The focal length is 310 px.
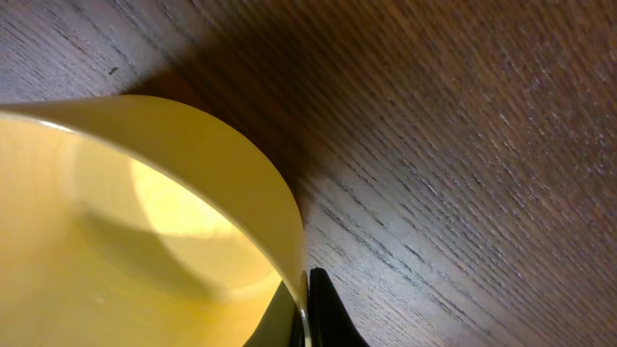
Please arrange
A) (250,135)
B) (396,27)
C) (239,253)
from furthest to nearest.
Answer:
(239,253), (250,135), (396,27)

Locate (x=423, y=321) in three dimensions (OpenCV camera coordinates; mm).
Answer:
(50, 64, 136)

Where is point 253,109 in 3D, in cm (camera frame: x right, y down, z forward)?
(-1.7, -2.0, 9.7)

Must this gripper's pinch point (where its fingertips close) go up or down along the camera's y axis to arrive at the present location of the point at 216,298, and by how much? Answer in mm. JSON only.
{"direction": "down", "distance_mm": 19}

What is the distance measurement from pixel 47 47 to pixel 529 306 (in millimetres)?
194

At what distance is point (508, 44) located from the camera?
0.078 m

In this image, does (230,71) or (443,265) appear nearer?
(230,71)

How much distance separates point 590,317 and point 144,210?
0.582 ft

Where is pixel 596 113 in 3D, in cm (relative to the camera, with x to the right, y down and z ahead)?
(7.7, -1.6, 8.3)

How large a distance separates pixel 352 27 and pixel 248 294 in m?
0.106

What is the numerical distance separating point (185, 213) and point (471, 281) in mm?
112

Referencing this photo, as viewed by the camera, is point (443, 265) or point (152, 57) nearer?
point (152, 57)

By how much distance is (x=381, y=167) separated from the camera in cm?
10.1

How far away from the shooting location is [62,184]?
112 millimetres

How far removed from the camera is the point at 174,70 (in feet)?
0.311

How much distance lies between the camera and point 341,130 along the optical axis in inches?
3.80

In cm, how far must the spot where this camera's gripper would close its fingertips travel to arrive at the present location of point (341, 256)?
3.2

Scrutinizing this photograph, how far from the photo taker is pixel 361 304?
0.136 m

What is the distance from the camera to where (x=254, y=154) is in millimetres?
94

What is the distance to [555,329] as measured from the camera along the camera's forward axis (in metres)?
0.126

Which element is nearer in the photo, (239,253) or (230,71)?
(230,71)

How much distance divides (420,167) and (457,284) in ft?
0.181

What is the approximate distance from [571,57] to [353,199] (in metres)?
0.070

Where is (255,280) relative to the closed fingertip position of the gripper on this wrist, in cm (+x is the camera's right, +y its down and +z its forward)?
(-2.1, 0.9, 3.1)

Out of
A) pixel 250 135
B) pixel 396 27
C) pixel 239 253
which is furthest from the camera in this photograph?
pixel 239 253

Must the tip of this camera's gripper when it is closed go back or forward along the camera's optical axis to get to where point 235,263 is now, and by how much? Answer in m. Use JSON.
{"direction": "forward", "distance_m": 0.029}

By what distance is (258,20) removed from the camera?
0.084 meters
